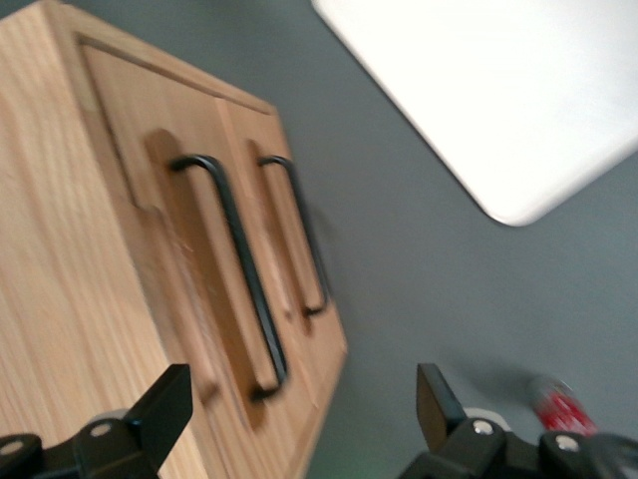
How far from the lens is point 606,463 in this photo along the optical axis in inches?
3.25

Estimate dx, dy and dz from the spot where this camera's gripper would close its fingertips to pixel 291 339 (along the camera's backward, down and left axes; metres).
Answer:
(-0.202, 0.039, 0.020)

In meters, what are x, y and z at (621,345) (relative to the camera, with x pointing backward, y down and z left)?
(-0.464, 0.129, -0.364)

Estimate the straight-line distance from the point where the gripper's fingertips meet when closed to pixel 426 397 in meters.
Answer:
0.056

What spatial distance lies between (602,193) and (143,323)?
19.37 inches

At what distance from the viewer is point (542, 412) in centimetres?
46.4

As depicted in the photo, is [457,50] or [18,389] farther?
[457,50]

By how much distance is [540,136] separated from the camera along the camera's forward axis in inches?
17.46

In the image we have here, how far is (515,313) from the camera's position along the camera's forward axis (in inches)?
19.09

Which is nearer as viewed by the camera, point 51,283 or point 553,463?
point 553,463

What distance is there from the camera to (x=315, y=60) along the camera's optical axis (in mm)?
477

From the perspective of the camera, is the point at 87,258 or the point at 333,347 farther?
the point at 333,347

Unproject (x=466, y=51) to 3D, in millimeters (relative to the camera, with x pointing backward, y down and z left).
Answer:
(-444, -220, -166)

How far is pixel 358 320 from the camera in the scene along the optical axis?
531 millimetres

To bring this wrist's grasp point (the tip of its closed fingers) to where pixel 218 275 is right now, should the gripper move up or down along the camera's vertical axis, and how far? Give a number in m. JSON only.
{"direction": "up", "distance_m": 0.029}

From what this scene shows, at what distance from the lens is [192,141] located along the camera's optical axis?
0.887 feet

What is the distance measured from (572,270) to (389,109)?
297 mm

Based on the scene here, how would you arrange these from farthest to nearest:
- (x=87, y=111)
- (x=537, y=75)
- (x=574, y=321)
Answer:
(x=574, y=321) → (x=537, y=75) → (x=87, y=111)

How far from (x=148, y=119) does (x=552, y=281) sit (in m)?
0.473

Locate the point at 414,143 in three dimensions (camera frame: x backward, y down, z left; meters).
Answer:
(-0.473, -0.120, -0.112)

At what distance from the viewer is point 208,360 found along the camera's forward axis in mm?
225

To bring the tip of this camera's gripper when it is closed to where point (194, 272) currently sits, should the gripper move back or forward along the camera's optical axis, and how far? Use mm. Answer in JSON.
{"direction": "forward", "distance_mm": 78}

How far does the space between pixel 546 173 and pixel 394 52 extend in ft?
0.756

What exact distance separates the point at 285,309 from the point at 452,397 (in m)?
0.257

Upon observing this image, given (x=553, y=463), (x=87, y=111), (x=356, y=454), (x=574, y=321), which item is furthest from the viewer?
(x=356, y=454)

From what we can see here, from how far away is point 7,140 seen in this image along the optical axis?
7.49 inches

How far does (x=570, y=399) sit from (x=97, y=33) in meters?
0.583
